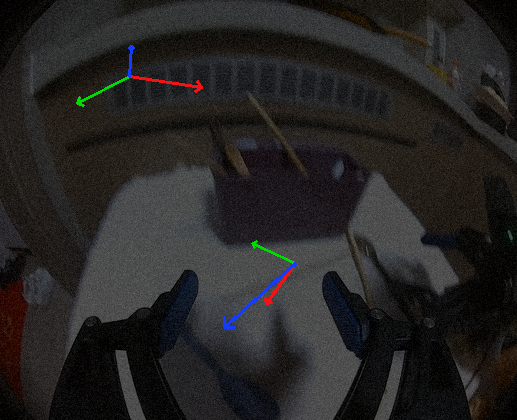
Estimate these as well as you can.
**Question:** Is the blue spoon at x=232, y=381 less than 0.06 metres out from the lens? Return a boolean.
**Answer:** False

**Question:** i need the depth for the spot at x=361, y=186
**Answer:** 0.209 metres

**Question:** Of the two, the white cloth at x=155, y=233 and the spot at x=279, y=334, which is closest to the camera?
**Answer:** The spot at x=279, y=334

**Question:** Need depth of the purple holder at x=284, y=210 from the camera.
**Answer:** 0.215 metres

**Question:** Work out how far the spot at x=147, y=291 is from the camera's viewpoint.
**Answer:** 0.183 metres

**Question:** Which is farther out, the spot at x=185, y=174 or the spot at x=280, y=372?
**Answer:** The spot at x=185, y=174

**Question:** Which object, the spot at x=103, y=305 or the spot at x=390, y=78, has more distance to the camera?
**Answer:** The spot at x=390, y=78

